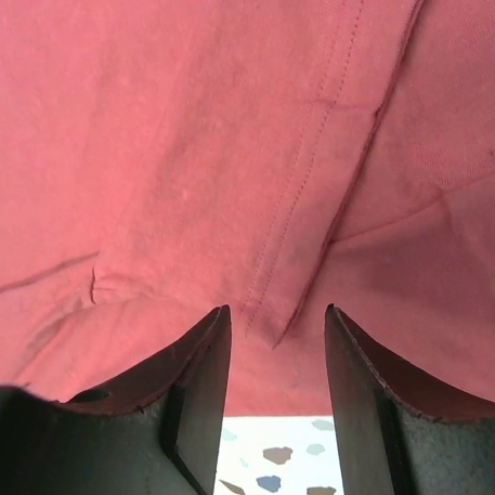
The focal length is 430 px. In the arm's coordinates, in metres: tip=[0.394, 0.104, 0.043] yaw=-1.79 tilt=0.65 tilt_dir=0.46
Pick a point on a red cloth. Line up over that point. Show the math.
Red cloth: pixel (153, 163)
Spot straight below the gripper: (310, 283)
Error right in the image ≈ -0.073 m
Error up in the image ≈ 0.045 m
Image right, in the arm's axes = (cos(yaw), sin(yaw)) = (cos(-1.79), sin(-1.79)) = (-0.217, -0.976)
Image up, in the arm's axes = (-sin(yaw), cos(yaw)) = (0.976, -0.217)
Move = error right × image right + error up × image up = -0.073 × (-0.217, -0.976) + 0.045 × (0.976, -0.217) = (0.060, 0.061) m
New position = tip + move = (0.394, 0.104) + (0.060, 0.061) = (0.454, 0.165) m
Distance to move = √(0.060² + 0.061²) = 0.086 m
Lined up before moving (within 0.02 m)? 0.086 ≥ 0.02, so no
